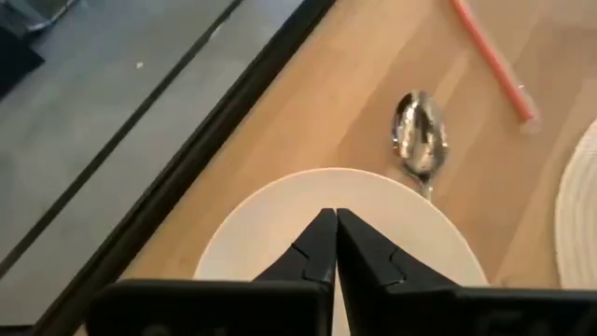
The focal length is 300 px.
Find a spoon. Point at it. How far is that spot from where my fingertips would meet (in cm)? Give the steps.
Where the fingertips would meet: pixel (329, 223), depth ≈ 11.0 cm
Spoon: pixel (417, 125), depth ≈ 25.6 cm
Forward = object depth − fingertip depth = 25.6 − 11.0 = 14.6 cm
Right of the fingertips ≈ 8.9 cm
Down from the fingertips ≈ -5.8 cm
Total distance = √(forward² + right² + down²) = √(14.6² + 8.9² + (-5.8)²) = 18.1 cm
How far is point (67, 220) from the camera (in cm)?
134.9
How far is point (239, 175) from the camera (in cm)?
28.2
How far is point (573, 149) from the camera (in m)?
0.221
